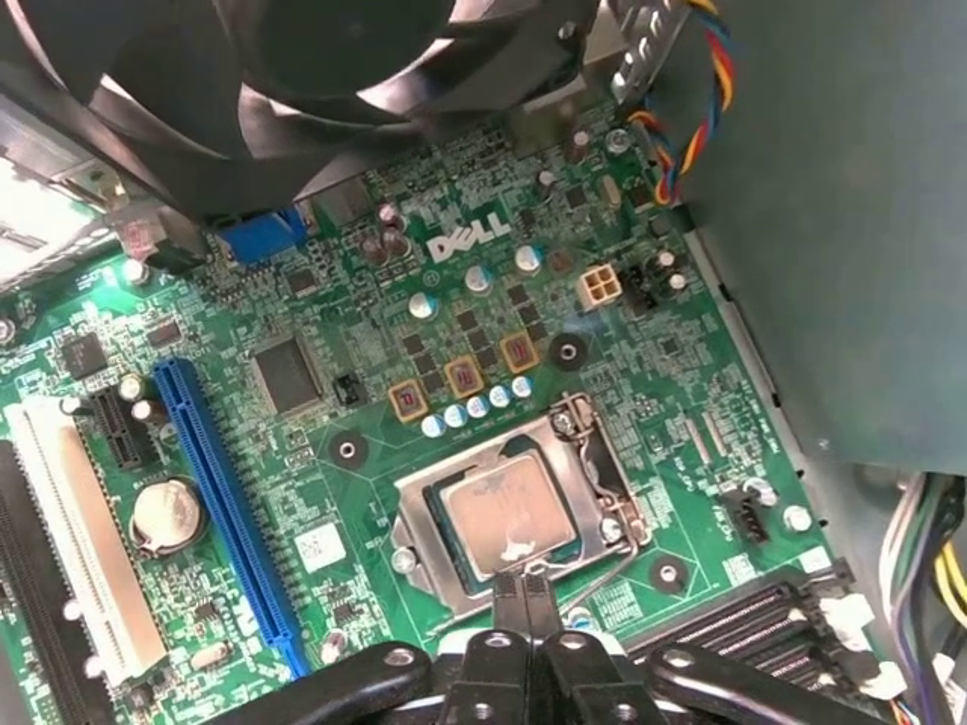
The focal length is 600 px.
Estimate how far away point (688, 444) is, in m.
0.19
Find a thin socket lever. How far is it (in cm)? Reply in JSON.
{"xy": [611, 573], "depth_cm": 18.4}
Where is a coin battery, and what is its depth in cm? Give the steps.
Pixel: (165, 514)
Edge pixels: (129, 531), (200, 502)
Apparent size = √((200 - 129)² + (531 - 502)²) = 77 px
Actual size ≈ 2.3 cm
Depth = focal length × actual size / apparent size = 600 × 2.3 / 77 = 17.9 cm
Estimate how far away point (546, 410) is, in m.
0.18
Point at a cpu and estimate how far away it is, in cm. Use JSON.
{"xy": [511, 518], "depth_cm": 17.9}
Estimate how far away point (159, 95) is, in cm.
10.3
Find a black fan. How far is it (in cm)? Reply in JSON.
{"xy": [376, 61], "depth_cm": 10.4}
